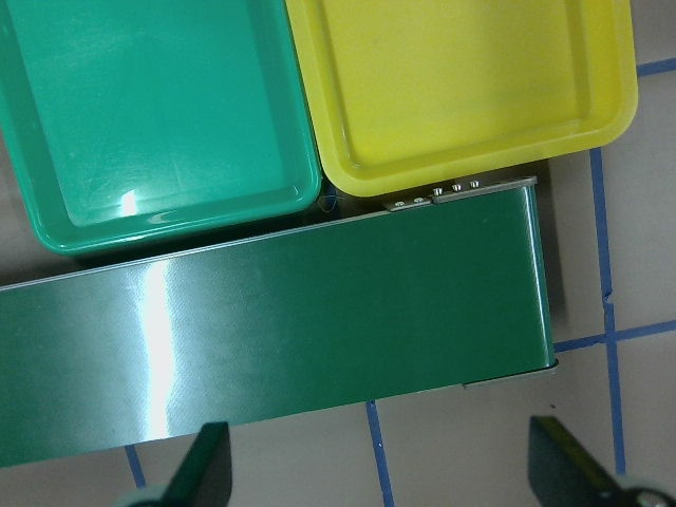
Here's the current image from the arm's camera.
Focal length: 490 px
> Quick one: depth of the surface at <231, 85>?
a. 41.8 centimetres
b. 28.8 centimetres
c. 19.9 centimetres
a. 41.8 centimetres
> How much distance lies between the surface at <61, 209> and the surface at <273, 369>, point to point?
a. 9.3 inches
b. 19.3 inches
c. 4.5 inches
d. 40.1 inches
a. 9.3 inches
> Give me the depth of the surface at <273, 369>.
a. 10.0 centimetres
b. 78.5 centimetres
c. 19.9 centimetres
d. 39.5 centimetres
d. 39.5 centimetres
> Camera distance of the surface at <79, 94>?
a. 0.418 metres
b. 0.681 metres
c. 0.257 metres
a. 0.418 metres
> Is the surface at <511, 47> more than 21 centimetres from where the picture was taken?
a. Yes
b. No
a. Yes
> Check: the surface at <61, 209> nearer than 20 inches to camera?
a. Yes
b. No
a. Yes
